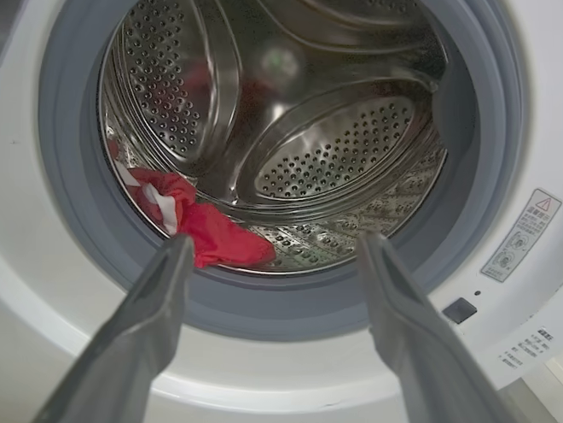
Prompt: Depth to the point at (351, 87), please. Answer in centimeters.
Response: I'd say 67.2 cm.

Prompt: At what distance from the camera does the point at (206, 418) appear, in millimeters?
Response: Roughly 424 mm.

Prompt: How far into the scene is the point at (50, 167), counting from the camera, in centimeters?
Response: The camera is 31.1 cm from the point at (50, 167).

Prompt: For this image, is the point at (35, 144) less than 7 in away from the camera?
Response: no

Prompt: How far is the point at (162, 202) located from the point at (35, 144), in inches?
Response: Just about 5.5 in.

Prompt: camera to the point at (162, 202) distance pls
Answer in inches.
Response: Around 16.7 in.

